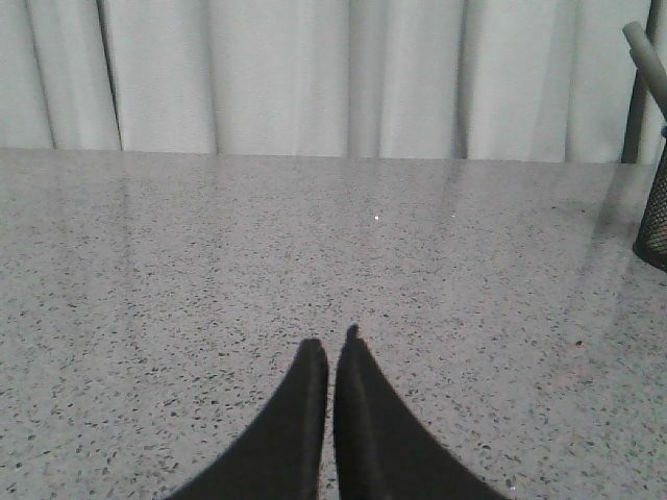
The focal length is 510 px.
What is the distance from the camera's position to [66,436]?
21.0 centimetres

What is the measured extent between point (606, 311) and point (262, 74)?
0.441 metres

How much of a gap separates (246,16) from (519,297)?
0.433 m

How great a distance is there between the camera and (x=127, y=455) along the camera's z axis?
0.664ft

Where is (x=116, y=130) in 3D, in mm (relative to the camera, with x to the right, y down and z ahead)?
(-250, -113, 595)

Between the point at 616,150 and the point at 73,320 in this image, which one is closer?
the point at 73,320

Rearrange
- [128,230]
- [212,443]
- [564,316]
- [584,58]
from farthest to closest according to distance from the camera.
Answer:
[584,58] → [128,230] → [564,316] → [212,443]

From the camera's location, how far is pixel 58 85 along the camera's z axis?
56.7 cm

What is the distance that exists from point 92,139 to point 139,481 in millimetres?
488

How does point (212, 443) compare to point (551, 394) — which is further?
point (551, 394)

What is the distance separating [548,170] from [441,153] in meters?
0.128

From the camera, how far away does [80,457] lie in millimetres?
201

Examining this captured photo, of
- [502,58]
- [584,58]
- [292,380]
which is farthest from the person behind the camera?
[584,58]

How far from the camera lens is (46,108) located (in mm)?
580

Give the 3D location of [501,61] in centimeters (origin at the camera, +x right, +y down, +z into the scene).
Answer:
(19.8, -19.8, 61.2)

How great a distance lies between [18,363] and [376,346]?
177mm

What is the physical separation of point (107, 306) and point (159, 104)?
0.346 m

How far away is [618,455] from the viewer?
21.4 cm

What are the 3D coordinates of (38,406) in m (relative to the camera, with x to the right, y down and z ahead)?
(-0.129, 0.077, 0.225)

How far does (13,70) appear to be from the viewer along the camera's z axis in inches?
21.71

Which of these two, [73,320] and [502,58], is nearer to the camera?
[73,320]

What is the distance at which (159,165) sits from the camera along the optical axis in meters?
0.559

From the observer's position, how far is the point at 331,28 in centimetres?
56.4
